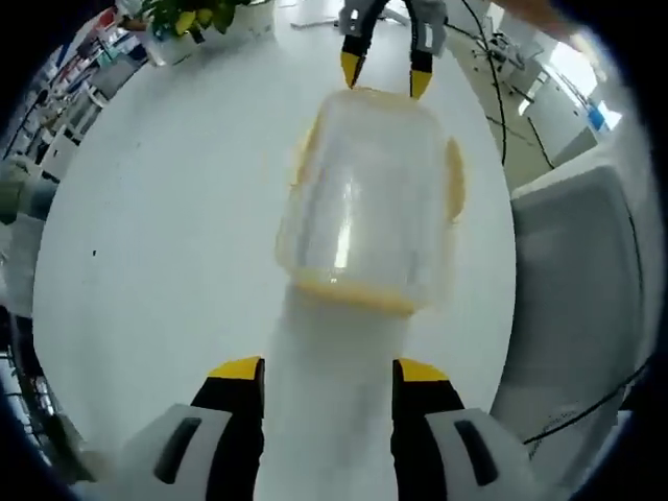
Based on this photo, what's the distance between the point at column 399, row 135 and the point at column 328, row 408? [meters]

0.307

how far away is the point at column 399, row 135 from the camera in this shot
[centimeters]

23.2

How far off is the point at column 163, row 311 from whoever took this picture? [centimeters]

18.8

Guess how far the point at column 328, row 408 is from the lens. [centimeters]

16.7

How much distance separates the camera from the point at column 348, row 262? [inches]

7.8

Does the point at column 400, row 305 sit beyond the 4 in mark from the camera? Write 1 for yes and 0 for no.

1

